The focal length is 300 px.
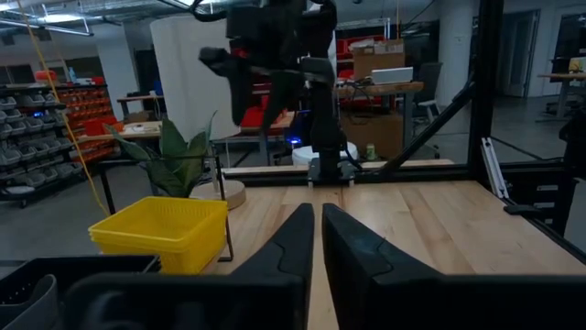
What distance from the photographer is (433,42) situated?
13.806ft

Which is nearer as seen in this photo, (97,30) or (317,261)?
(317,261)

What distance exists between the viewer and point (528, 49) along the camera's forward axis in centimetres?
437.8

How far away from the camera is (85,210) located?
112.36 inches

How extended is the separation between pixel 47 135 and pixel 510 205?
183.71 inches

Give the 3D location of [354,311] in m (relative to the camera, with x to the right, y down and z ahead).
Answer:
(0.015, 0.035, 0.072)

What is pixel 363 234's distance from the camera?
79 mm

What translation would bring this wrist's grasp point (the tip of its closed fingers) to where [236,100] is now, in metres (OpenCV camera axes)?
(-0.089, -0.110, 0.289)

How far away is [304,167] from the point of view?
0.913 m

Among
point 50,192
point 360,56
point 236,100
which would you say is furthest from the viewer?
point 50,192

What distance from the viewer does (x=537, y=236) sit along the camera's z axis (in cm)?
48.4

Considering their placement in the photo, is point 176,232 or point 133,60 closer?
point 176,232

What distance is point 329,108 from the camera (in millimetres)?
712

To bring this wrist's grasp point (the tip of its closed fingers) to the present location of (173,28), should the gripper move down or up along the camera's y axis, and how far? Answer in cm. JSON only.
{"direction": "up", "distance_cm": 28.9}

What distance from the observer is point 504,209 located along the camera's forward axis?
57.5 centimetres

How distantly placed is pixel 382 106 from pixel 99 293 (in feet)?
10.020

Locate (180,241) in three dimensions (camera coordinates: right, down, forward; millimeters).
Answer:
(-140, 90, 362)

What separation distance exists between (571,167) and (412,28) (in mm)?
4104

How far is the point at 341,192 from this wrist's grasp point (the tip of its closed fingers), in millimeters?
637

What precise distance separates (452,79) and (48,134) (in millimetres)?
5416

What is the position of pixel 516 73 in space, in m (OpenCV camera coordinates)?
(3.417, -1.449, 4.514)

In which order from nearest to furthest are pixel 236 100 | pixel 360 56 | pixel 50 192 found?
pixel 236 100, pixel 360 56, pixel 50 192

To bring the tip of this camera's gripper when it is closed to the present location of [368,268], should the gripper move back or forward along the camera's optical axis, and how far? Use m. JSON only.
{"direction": "back", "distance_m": 0.046}

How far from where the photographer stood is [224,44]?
62.7cm

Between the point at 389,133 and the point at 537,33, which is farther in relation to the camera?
the point at 537,33

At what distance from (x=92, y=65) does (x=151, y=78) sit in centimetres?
88.6

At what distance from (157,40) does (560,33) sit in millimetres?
5715
